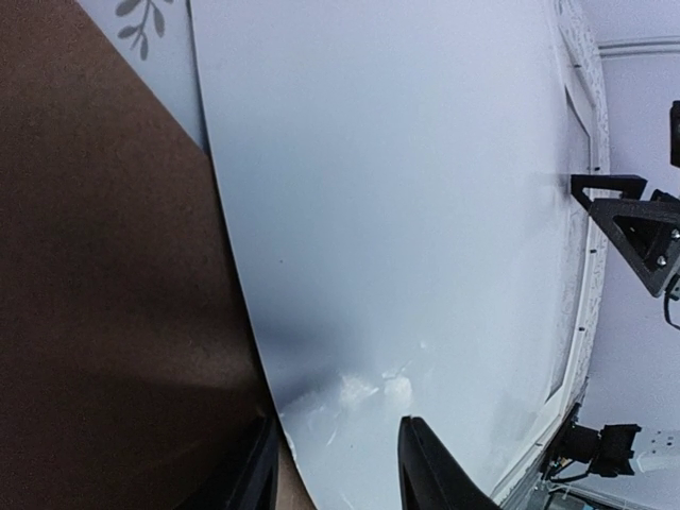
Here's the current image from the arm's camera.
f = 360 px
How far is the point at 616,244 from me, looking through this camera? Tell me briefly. In camera coordinates, the point at 616,244 has a depth of 20.3 cm.
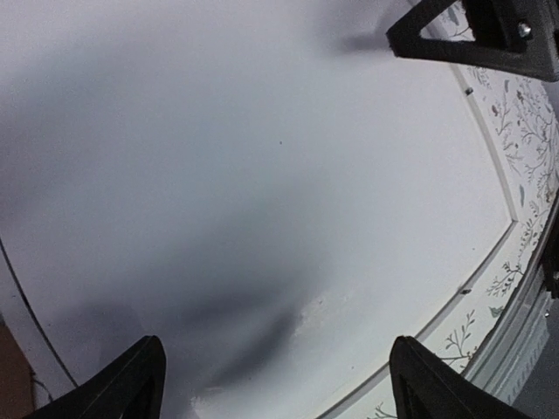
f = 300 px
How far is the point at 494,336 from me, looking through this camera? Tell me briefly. In camera coordinates, the point at 494,336 has a depth of 19.6 cm.
